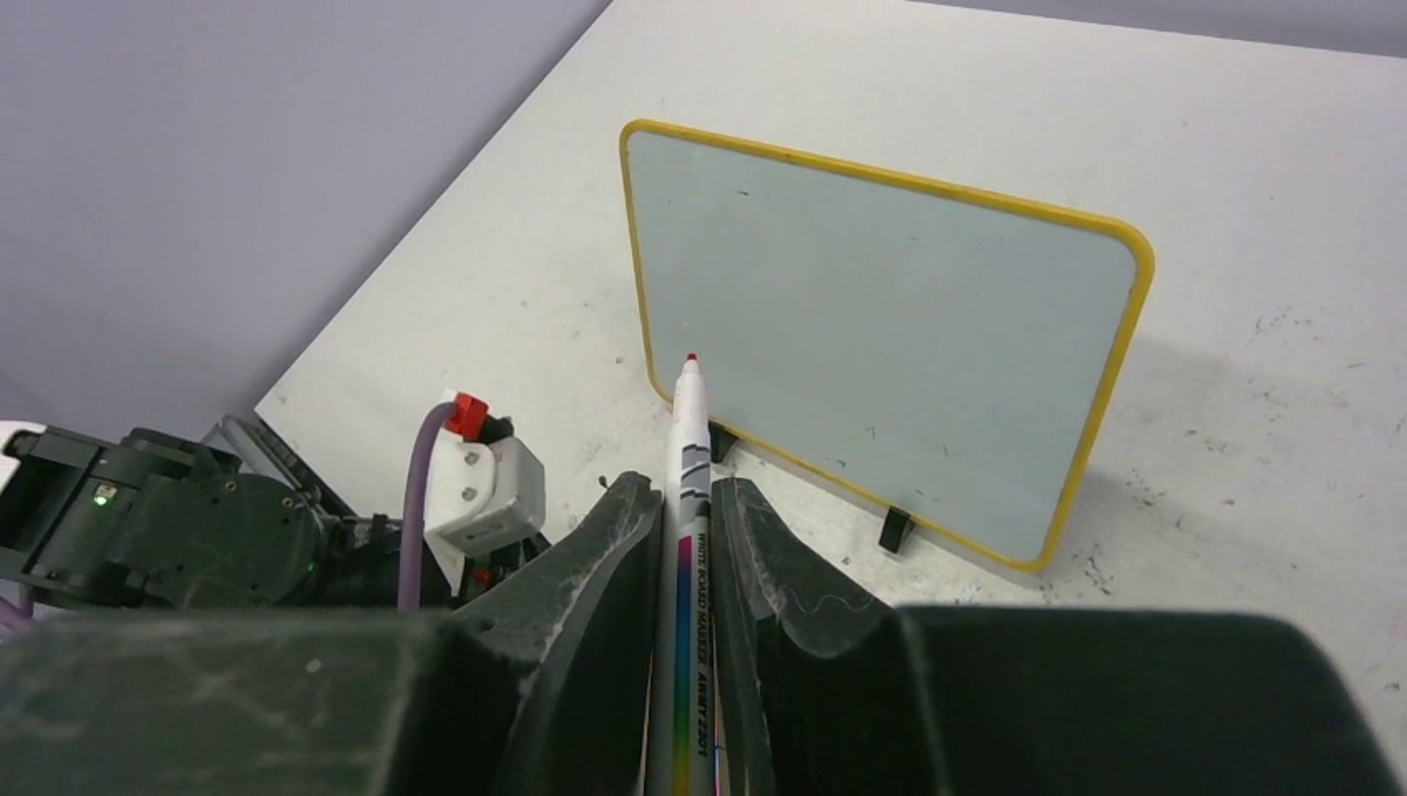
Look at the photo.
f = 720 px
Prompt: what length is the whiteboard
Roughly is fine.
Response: 29 centimeters

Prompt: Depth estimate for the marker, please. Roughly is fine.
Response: 11 centimeters

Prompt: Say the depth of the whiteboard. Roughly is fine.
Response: 37 centimeters

